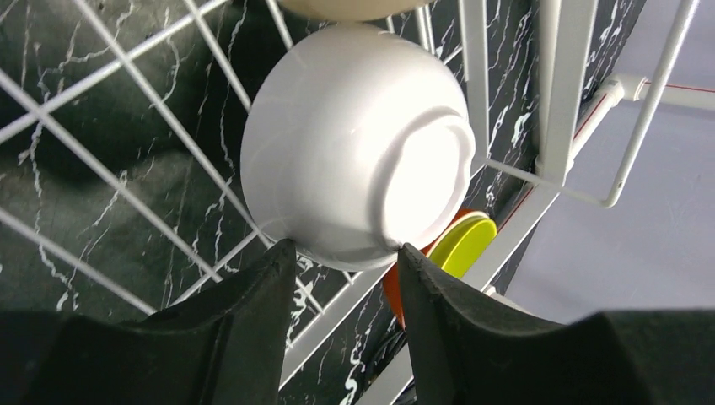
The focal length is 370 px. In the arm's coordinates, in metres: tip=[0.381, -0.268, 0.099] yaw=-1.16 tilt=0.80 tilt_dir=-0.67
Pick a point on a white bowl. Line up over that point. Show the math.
White bowl: at (358, 143)
Where the gripper would land: (345, 249)
Offset right in the image ~ -0.001 m
Offset up in the image ~ 0.048 m
Image right, in the arm's axes = (cos(yaw), sin(yaw)) = (cos(-1.16), sin(-1.16)) = (0.399, -0.917)
Image up, in the arm's axes = (-sin(yaw), cos(yaw)) = (0.917, 0.399)
Move = offset right * image right + offset up * image up = -0.001 * (0.399, -0.917) + 0.048 * (0.917, 0.399) = (0.044, 0.020) m
Goal = tip + move = (0.381, -0.268) + (0.044, 0.020) = (0.425, -0.248) m
Length of the move = sqrt(0.044**2 + 0.020**2) = 0.048 m
Already lined up (within 0.02 m)? 0.048 >= 0.02, so no
